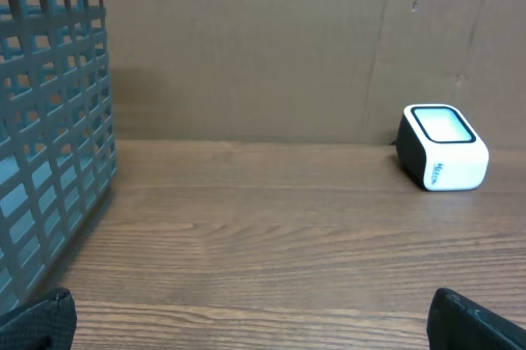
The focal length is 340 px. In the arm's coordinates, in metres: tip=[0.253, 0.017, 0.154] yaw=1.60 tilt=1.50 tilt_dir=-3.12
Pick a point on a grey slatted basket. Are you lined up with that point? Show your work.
Grey slatted basket: pixel (15, 151)
Where the gripper would land if lowered straight down: below the picture
Gap right in the picture ≈ -0.154 m
Gap up in the picture ≈ 0.143 m
Picture right, in the arm's axes = (cos(yaw), sin(yaw)) = (cos(1.60), sin(1.60)) = (-0.029, 1.000)
Picture up, in the arm's axes = (-sin(yaw), cos(yaw)) = (-1.000, -0.029)
Move = gap right × picture right + gap up × picture up = -0.154 × (-0.029, 1.000) + 0.143 × (-1.000, -0.029) = (-0.139, -0.158) m
Goal = tip + move = (0.253, 0.017) + (-0.139, -0.158) = (0.114, -0.141) m
Length of the move = √((-0.139)² + (-0.158)²) = 0.210 m
Lined up (within 0.02 m)? 0.210 ≥ 0.02, so no
